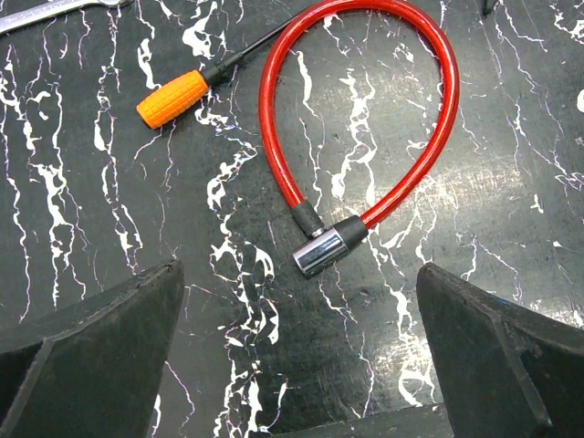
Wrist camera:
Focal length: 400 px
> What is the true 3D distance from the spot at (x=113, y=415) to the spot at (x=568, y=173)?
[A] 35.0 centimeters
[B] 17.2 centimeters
[A] 35.0 centimeters
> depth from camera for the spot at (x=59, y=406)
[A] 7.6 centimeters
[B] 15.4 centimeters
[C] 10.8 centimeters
[A] 7.6 centimeters
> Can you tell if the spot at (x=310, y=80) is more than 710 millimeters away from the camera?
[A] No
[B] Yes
[A] No
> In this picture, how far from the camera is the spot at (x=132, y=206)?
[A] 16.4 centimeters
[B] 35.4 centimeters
[B] 35.4 centimeters
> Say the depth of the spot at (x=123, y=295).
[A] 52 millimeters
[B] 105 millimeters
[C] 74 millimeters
[B] 105 millimeters
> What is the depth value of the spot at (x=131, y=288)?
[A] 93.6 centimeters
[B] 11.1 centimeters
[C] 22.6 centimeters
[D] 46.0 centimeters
[B] 11.1 centimeters
